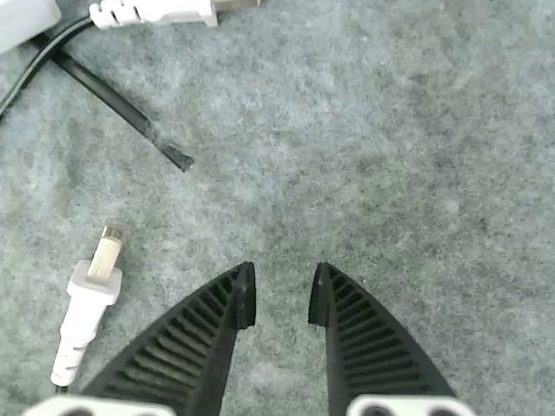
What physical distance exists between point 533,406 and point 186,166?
6.05 inches

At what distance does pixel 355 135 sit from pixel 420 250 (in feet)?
0.155

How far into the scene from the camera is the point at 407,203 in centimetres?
14.7

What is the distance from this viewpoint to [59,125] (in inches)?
5.68

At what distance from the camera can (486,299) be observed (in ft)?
0.485

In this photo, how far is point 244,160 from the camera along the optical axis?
0.146m

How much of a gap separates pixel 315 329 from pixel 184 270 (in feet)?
0.168

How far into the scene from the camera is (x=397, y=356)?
3.54 inches

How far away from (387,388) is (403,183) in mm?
82

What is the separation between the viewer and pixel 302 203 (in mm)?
146

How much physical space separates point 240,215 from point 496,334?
0.102 meters

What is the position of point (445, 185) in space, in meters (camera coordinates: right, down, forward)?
(0.060, -0.008, 0.147)

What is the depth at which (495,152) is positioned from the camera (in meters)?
0.147

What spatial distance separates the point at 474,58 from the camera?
0.146m

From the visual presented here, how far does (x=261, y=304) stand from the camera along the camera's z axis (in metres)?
0.147

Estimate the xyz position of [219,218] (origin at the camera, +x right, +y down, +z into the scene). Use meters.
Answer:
(-0.020, 0.004, 0.146)

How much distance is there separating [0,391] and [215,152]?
0.113m

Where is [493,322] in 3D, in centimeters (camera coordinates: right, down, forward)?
(7.8, 4.2, 14.8)
